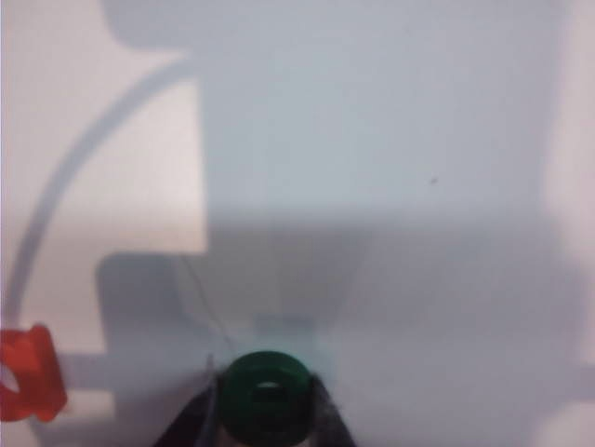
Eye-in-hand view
| the spot at pixel 366,19 observed depth | 7.7 cm |
| the spot at pixel 492,405 / the spot at pixel 560,240 distance | 4.4 cm |
| the spot at pixel 115,66 camera depth | 8.1 cm |
| the spot at pixel 99,352 depth estimate | 10.1 cm |
